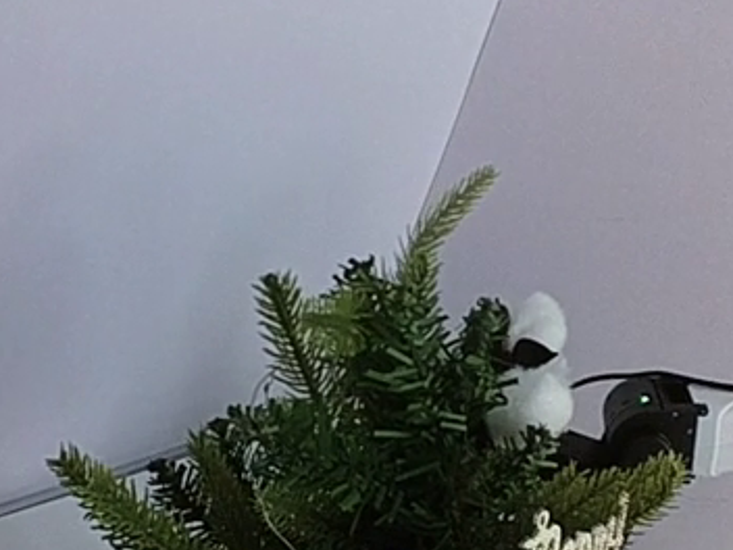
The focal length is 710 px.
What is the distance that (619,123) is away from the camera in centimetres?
79.3

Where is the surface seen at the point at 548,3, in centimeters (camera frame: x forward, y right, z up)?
(81.9, 22.8, 33.7)

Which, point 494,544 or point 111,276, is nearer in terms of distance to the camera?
point 494,544

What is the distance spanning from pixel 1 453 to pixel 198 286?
0.25 metres

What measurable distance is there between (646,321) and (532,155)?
245 millimetres

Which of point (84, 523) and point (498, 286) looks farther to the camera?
point (498, 286)

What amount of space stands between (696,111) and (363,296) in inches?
26.16

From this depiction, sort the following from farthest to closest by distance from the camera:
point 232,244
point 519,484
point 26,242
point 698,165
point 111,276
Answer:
1. point 698,165
2. point 232,244
3. point 111,276
4. point 26,242
5. point 519,484

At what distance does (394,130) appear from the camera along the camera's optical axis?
0.82 meters

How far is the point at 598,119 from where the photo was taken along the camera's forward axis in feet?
2.65

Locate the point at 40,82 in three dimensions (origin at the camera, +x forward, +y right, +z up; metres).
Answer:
(0.442, -0.221, 0.137)

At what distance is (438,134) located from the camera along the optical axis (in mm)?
898

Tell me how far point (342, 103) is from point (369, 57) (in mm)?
57

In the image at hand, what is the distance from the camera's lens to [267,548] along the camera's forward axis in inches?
9.69

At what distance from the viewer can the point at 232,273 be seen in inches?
27.85

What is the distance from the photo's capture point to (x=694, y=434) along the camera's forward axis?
0.45 m

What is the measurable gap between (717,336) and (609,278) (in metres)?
0.15

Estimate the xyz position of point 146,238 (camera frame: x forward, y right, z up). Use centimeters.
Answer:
(59.3, -18.9, 3.3)

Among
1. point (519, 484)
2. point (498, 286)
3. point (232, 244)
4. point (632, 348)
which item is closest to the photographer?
point (519, 484)

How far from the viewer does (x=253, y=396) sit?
84.4cm

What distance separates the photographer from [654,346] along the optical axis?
31.34 inches

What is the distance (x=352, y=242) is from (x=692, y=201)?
1.334 feet

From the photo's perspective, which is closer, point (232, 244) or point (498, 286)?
point (232, 244)
